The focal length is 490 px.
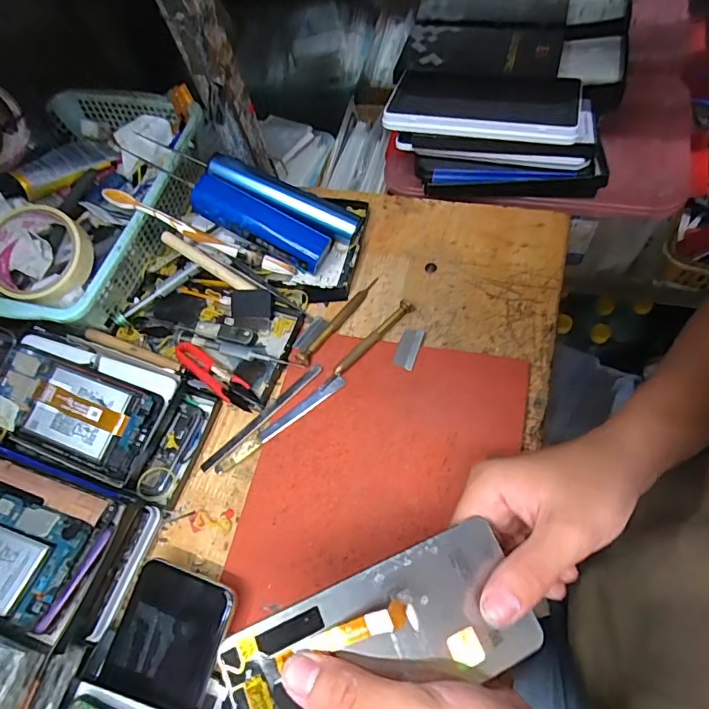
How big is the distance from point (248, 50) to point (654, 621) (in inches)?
34.07

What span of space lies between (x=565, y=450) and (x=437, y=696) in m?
0.152

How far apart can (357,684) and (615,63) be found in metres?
0.590

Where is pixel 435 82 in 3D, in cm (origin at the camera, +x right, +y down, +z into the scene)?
(8.3, -27.8, 50.9)

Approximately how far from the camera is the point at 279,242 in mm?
455

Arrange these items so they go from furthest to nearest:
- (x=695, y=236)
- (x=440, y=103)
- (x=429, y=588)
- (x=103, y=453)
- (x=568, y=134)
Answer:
(x=695, y=236), (x=440, y=103), (x=568, y=134), (x=103, y=453), (x=429, y=588)

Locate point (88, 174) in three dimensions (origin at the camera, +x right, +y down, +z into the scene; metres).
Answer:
(-0.275, -0.186, 0.515)

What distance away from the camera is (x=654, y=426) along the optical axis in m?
0.292

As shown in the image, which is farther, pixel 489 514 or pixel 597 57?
pixel 597 57

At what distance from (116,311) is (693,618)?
49.6 centimetres

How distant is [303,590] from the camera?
355mm

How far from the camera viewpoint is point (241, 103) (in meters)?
0.432

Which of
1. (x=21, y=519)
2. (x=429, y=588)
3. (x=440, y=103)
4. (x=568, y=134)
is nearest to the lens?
(x=429, y=588)

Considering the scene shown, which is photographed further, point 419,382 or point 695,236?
point 695,236

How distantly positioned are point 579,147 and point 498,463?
0.317 meters

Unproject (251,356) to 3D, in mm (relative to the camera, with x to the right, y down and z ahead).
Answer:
(-89, 2, 430)

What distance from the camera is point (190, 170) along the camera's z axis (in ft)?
1.649

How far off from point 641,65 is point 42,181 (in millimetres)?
651

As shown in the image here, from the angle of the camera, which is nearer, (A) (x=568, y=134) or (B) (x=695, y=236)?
(A) (x=568, y=134)

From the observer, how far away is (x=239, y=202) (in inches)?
17.96

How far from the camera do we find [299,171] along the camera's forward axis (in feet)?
2.209

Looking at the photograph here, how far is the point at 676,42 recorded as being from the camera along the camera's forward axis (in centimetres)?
55.9

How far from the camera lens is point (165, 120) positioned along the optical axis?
518 mm
